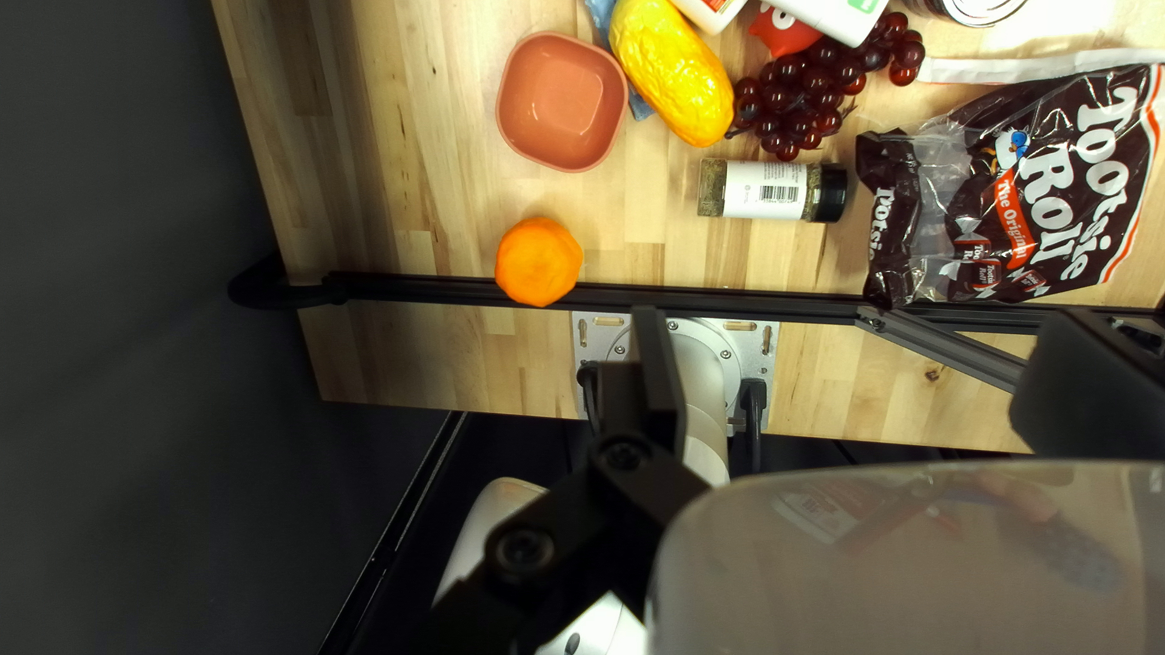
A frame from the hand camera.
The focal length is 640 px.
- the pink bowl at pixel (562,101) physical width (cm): 9.5
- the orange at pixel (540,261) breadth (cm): 7.0
